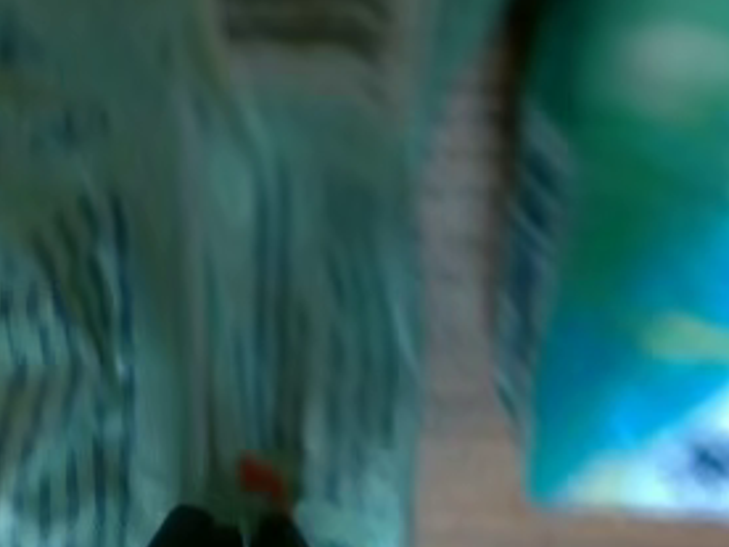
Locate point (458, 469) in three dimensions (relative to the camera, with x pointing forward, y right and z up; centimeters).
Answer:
(13.5, 1.4, -3.0)

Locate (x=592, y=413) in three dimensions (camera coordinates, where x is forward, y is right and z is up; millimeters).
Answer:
(94, 23, -15)

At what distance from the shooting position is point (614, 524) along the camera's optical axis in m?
0.15

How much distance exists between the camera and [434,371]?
0.12 m

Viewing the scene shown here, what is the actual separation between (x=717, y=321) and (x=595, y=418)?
1.9 cm

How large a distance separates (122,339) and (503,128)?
0.05 meters

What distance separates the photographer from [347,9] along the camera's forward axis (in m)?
0.09

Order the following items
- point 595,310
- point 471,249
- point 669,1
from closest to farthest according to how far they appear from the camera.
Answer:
1. point 669,1
2. point 595,310
3. point 471,249

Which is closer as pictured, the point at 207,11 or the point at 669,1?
the point at 669,1

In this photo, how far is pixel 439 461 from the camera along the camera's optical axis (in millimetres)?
133

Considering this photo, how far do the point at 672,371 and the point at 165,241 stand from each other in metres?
0.06

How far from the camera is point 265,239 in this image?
10.0 centimetres

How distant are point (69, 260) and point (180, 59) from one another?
28 millimetres

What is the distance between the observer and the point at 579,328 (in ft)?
0.29

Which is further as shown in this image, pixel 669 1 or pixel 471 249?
pixel 471 249

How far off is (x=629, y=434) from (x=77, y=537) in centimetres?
6.8

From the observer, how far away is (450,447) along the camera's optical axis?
13.1cm

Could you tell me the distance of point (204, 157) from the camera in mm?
95

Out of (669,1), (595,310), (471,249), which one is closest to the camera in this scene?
(669,1)

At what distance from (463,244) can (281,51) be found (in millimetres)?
33

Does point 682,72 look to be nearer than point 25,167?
Yes

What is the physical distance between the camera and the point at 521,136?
0.319ft

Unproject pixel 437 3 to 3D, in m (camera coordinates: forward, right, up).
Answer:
(0.088, 0.007, 0.027)
